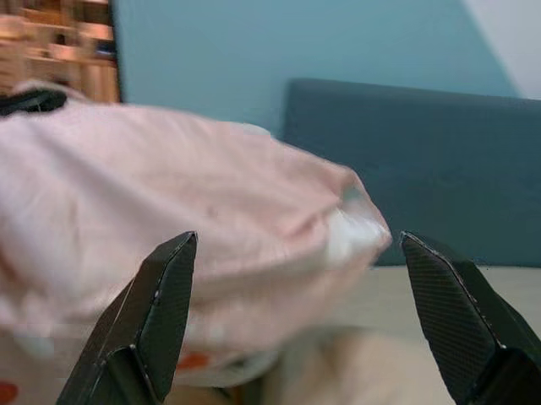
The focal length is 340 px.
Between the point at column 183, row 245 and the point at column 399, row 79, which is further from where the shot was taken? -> The point at column 399, row 79.
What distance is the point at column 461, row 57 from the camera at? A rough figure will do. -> Approximately 846 millimetres.
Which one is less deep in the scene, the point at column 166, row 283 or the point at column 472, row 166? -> The point at column 166, row 283.
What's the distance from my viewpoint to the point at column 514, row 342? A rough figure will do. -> Approximately 67 millimetres.
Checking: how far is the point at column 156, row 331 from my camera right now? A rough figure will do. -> Approximately 77 millimetres.
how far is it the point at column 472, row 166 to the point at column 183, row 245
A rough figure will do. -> Approximately 961 millimetres.
